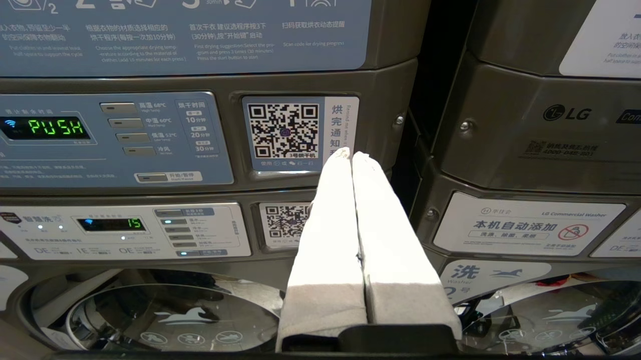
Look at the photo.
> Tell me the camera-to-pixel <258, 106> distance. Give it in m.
0.281
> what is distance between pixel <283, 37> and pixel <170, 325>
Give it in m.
0.604
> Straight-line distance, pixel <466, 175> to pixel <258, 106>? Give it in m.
0.232
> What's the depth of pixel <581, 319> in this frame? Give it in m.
0.631
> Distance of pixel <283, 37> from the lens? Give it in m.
0.238
